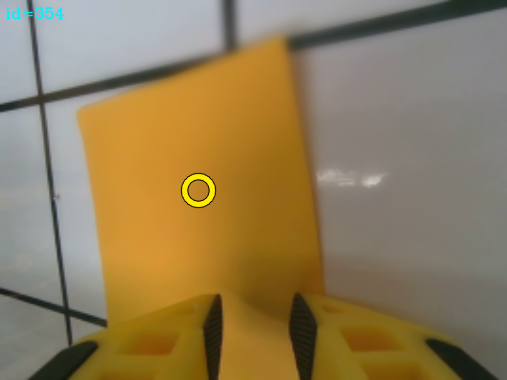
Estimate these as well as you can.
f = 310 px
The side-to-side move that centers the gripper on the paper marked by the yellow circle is 0.8 inches to the left.
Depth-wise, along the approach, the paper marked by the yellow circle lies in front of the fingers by 1.0 inches.
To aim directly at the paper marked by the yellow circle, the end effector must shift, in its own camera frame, up.
